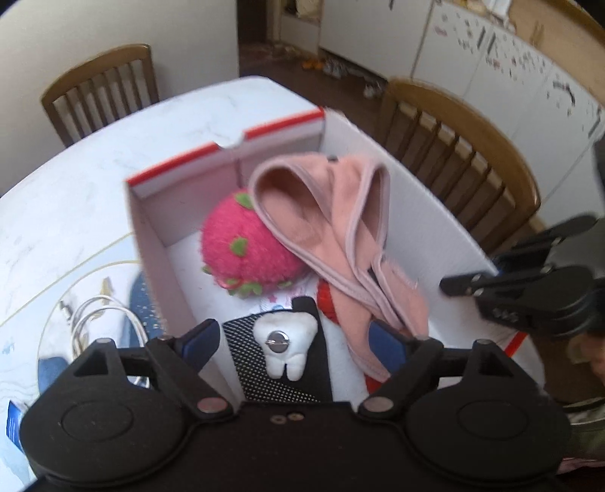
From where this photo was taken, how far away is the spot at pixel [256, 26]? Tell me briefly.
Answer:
The estimated depth of the spot at pixel [256, 26] from the camera is 2.118 m.
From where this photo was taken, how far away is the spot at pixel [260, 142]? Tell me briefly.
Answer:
The estimated depth of the spot at pixel [260, 142] from the camera is 0.252 m.
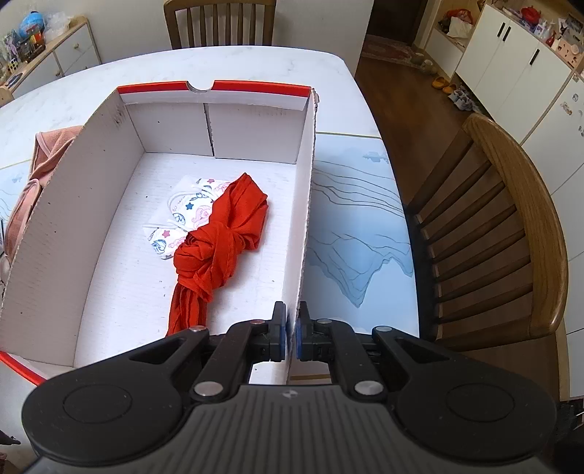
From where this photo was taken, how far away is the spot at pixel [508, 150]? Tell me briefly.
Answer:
The estimated depth of the spot at pixel [508, 150] from the camera is 0.367 m.
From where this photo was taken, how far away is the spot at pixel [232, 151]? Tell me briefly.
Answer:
The estimated depth of the spot at pixel [232, 151] from the camera is 0.284 m.
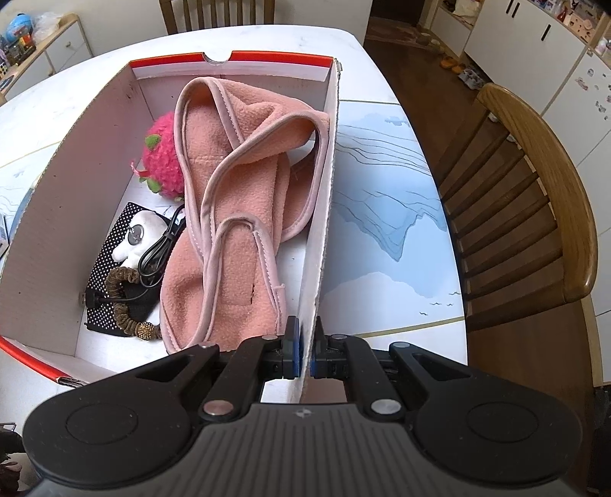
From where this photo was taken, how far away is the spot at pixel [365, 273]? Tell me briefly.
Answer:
The estimated depth of the spot at pixel [365, 273] from the camera is 0.237 m.
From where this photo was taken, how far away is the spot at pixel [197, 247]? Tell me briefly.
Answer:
The estimated depth of the spot at pixel [197, 247] from the camera is 0.173 m.
